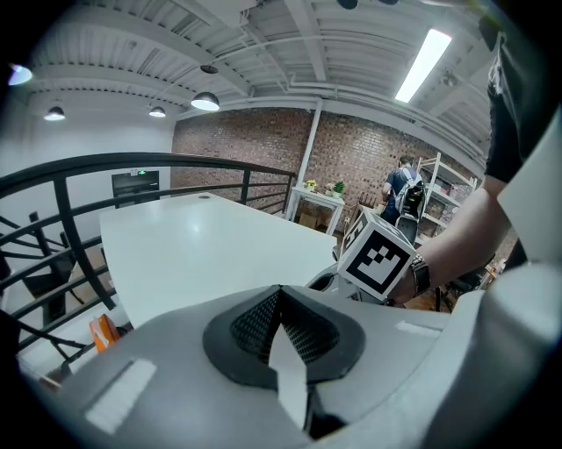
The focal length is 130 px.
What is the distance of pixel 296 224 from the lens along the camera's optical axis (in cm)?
61.6

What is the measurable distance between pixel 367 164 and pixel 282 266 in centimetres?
269.9

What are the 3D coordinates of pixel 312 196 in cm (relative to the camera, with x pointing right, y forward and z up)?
(46.6, 190.8, 36.3)

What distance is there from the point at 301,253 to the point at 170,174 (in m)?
6.657

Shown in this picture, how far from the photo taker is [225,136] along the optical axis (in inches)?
122.50

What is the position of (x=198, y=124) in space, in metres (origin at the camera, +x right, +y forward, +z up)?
(-2.709, 3.362, 3.176)

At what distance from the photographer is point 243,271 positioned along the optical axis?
293 millimetres

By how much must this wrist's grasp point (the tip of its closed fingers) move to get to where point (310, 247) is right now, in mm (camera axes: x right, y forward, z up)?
(97, 345, -40)

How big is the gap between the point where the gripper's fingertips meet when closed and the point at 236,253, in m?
0.270

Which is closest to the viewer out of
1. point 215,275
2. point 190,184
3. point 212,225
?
point 215,275

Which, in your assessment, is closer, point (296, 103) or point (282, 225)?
point (282, 225)

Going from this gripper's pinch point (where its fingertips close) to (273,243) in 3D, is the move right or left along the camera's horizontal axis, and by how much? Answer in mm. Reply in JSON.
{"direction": "left", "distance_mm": 31}

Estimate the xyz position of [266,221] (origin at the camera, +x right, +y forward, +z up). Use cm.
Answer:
(-6.2, 58.0, 0.0)

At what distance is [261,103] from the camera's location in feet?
8.128

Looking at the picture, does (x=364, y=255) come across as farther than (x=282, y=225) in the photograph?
No

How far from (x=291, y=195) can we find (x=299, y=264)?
5.720 ft

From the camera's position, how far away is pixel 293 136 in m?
2.499

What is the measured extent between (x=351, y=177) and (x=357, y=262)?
2703 mm

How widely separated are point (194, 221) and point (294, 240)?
1.241ft

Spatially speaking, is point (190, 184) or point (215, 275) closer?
point (215, 275)

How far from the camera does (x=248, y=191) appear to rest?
10.530 feet

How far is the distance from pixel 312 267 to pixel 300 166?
262.4 cm

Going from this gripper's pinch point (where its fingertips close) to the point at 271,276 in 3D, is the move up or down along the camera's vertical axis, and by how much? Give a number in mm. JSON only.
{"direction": "down", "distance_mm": 77}

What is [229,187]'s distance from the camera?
1.195 meters

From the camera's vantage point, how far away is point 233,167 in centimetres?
112.5

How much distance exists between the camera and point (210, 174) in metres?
3.656

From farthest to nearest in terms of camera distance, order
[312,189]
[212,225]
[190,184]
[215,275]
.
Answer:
[190,184], [312,189], [212,225], [215,275]
